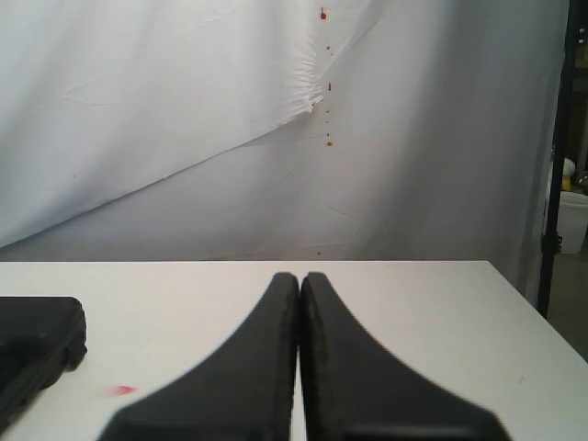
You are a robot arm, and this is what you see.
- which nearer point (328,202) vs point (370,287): point (370,287)
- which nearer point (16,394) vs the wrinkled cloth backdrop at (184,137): point (16,394)
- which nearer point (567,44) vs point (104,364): point (104,364)
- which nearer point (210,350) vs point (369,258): point (210,350)
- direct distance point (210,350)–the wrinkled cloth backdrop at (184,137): 547 mm
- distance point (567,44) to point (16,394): 1060 mm
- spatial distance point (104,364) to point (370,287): 353 mm
